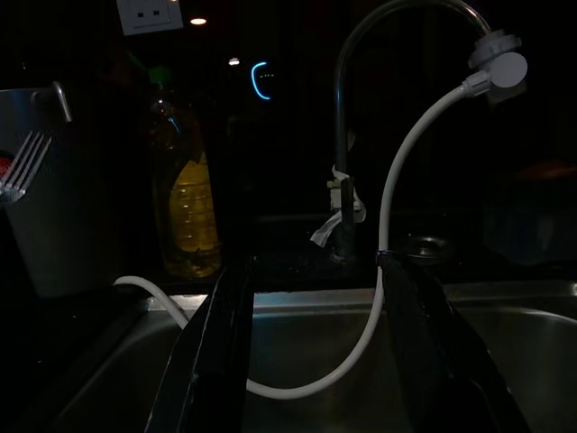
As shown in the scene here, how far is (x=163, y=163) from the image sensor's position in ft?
1.467

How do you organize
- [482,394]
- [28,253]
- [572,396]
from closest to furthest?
[482,394], [572,396], [28,253]

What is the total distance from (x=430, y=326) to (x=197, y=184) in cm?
40.9

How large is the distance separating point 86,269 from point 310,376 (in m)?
0.295

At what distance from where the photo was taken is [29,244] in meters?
0.414

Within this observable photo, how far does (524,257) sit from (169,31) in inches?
20.62

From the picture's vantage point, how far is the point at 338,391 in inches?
16.91

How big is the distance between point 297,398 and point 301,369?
0.122 feet

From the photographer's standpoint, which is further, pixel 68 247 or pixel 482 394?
pixel 68 247

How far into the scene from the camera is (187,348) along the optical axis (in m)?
0.069

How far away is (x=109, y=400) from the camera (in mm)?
349

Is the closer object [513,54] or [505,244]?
[513,54]

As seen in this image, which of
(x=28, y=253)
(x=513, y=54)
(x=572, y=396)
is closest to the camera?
(x=513, y=54)

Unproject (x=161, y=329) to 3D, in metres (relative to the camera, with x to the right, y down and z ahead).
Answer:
(-0.145, 0.138, 0.417)

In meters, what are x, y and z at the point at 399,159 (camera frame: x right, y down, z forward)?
(0.113, -0.051, 0.370)

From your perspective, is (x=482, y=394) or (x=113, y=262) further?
(x=113, y=262)

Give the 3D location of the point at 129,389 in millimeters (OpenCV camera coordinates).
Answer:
(-164, 185, 373)

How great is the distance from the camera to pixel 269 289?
448 mm

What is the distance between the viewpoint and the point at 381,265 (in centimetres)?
10.8

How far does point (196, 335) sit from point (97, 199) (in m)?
0.421

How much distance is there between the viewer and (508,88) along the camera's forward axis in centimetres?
31.3

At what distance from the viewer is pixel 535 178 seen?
0.412 meters

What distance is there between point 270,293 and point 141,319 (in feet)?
0.514
